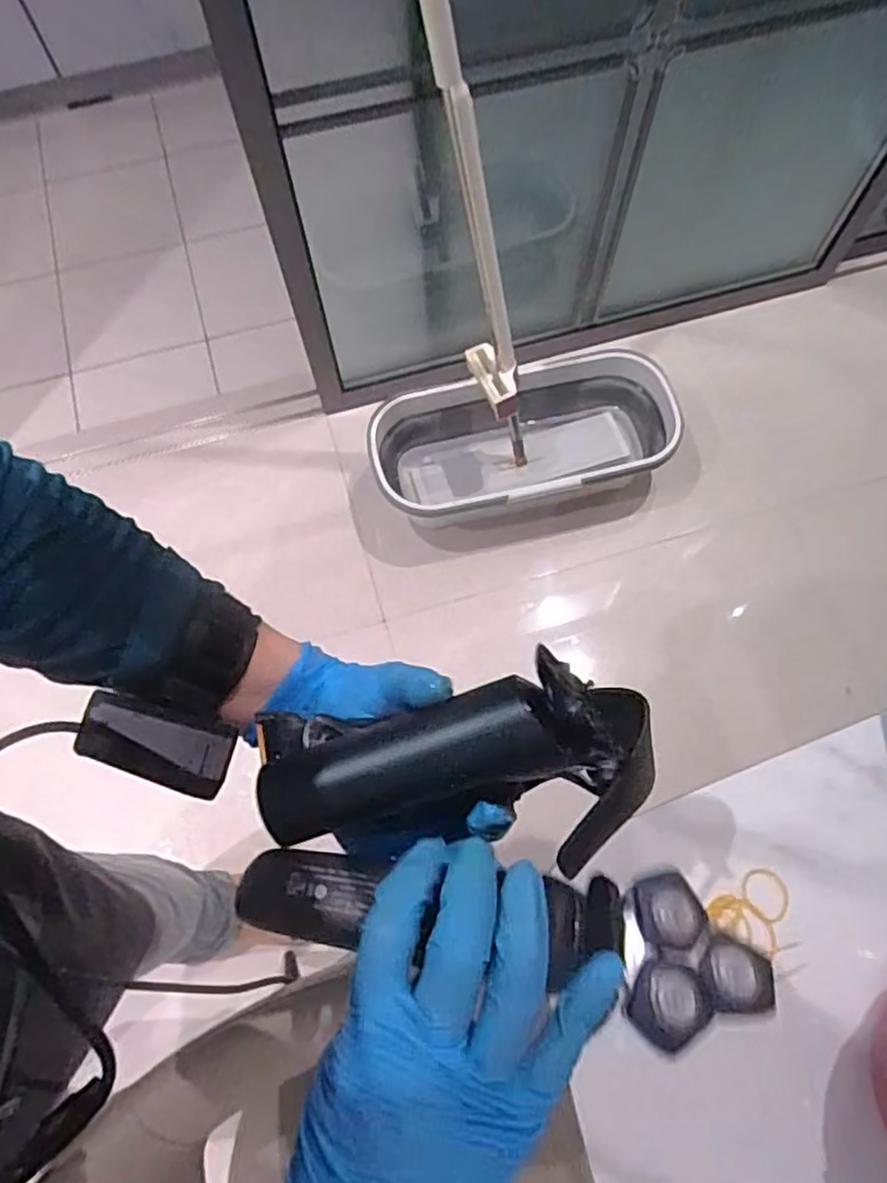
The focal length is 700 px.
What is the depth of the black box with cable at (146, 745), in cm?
33.1
